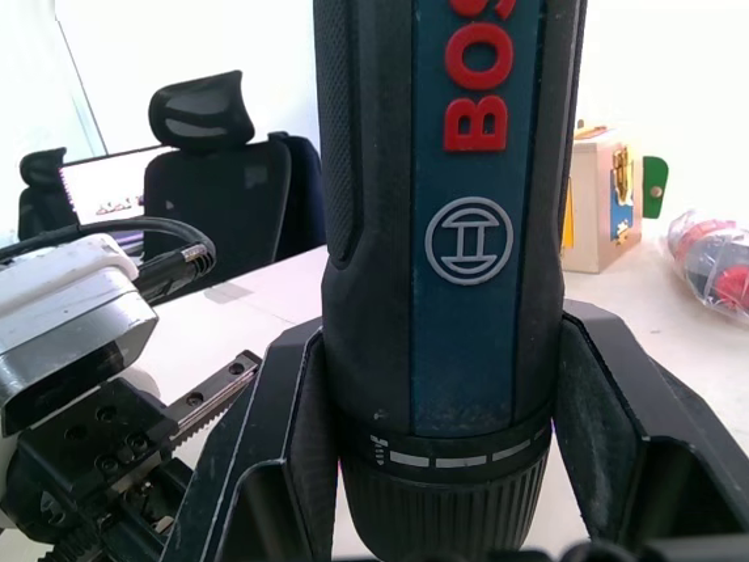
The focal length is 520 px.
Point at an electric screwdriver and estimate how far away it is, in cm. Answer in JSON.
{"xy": [447, 97], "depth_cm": 6.3}
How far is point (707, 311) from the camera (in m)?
0.394
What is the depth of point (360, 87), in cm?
6.4
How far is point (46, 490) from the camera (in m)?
0.148
